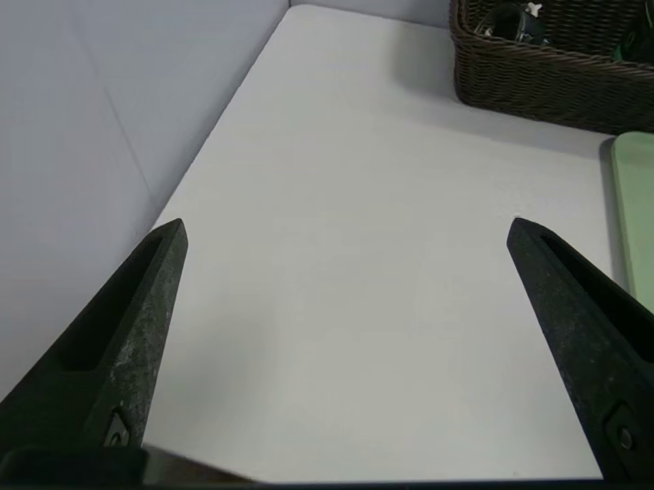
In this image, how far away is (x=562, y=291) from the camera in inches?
3.80

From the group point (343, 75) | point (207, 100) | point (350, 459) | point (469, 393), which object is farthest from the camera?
point (343, 75)

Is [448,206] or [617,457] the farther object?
[448,206]

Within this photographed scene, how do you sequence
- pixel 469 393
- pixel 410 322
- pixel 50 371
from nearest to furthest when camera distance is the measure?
1. pixel 50 371
2. pixel 469 393
3. pixel 410 322

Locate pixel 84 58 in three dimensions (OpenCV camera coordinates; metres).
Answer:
(-0.166, -0.128, 0.292)

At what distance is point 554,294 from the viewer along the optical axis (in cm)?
10.0

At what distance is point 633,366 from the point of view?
0.075 m

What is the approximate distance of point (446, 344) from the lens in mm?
357

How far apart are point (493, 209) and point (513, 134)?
0.117 metres

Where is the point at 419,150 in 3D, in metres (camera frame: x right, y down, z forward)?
(0.101, -0.103, 0.481)

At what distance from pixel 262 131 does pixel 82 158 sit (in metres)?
0.214

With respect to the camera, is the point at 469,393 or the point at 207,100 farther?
the point at 207,100

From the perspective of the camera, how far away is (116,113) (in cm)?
33.9

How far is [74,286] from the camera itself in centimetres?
34.7

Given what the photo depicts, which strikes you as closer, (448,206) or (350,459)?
(350,459)

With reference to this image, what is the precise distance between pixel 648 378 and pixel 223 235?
37.0 cm

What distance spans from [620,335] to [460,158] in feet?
1.373

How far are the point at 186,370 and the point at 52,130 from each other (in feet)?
0.643

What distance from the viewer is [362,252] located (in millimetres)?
403

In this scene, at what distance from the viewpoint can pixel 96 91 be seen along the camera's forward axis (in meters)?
0.310

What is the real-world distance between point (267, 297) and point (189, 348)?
2.97 inches

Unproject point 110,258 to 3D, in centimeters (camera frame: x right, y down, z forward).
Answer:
(-19.3, 1.2, 38.4)

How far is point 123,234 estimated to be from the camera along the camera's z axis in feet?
1.289
